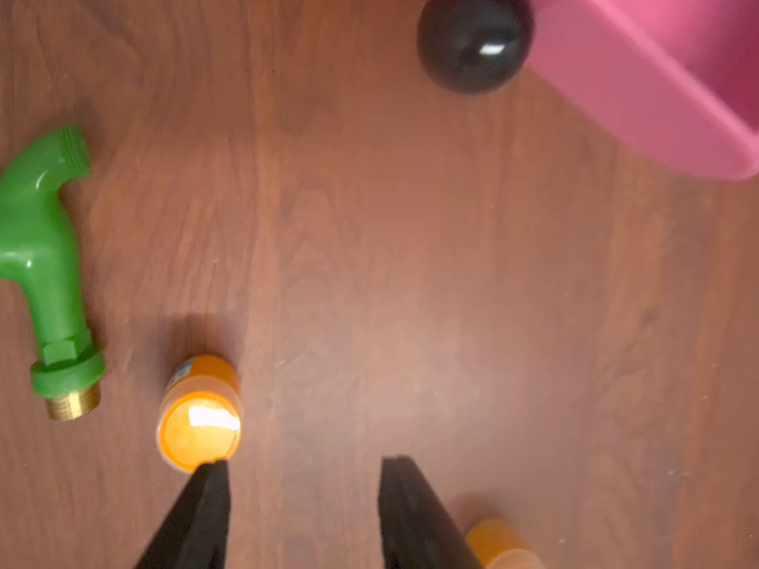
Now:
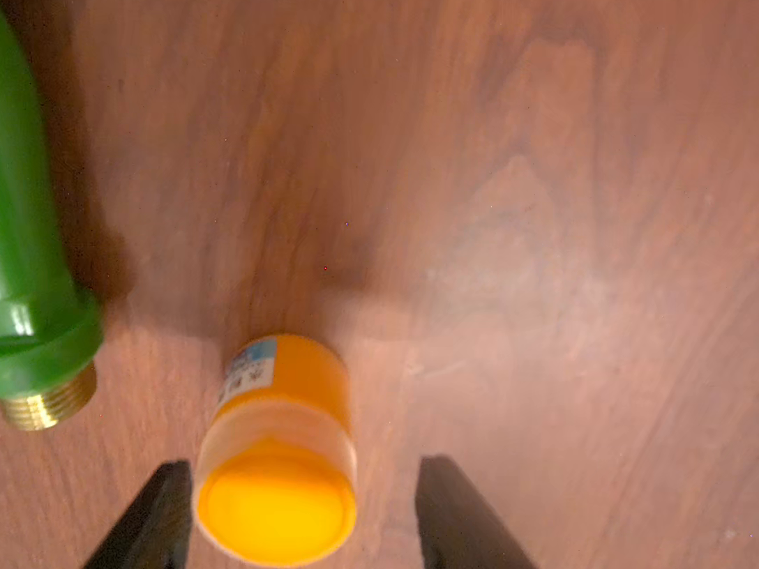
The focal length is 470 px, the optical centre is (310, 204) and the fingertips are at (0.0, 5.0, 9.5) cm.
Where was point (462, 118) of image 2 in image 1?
[277, 226]
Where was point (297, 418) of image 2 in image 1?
[209, 383]
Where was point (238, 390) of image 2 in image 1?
[176, 380]
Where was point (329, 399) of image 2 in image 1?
[227, 377]
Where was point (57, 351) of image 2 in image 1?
[88, 366]
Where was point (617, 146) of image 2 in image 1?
[349, 231]
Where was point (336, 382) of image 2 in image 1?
[232, 369]
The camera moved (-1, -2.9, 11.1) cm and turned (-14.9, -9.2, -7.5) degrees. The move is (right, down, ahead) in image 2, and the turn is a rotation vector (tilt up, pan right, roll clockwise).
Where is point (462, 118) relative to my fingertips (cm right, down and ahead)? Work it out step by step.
Match in image 1: (277, 226)
Lens distortion: small
Without the rotation = (277, 226) rotated by (14.9, 9.2, 7.5) degrees = (359, 103)
Parallax in x = 359 − 462 = -103 px
Pixels from centre = 359 − 310 = 49 px
Depth = (focal length × move right − pixels from centre × move ahead) ÷ parallax = (470 × (-1) − 49 × 11.1) ÷ (-103) = (-470 − 543.9) ÷ (-103) = -1013.9 ÷ (-103) = 9.8 cm
Right of the camera = (x − centre x) × depth ÷ focal length = (462 − 310) × 9.8 ÷ 470 = 3.2 cm
Down from the camera = (y − centre y) × depth ÷ focal length = (118 − 204) × 9.8 ÷ 470 = -1.8 cm
Offset = (right, down, depth) − fingertips = (3.2, -1.8, 9.8) − (0.0, 5.0, 9.5) = (3.2, -6.8, 0.3) cm
Between the fingers? no
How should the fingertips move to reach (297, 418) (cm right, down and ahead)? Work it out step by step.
Match in image 1: (209, 383)
Lens distortion: small
Without the rotation = (209, 383) rotated by (14.9, 9.2, 7.5) degrees = (277, 242)
Parallax in y = 242 − 418 = -176 px
Pixels from centre = 242 − 204 = 38 px
Depth = (focal length × move down − pixels from centre × move ahead) ÷ parallax = (470 × (-2.9) − 38 × 11.1) ÷ (-176) = (-1363 − 421.8) ÷ (-176) = -1784.8 ÷ (-176) = 10.1 cm
Right of the camera ≈ -0.3 cm
Down from the camera ≈ 4.3 cm
Offset = (right, down, depth) − fingertips = (-0.3, 4.3, 10.1) − (0.0, 5.0, 9.5) = (-0.3, -0.7, 0.6) cm
Between the fingers? maybe
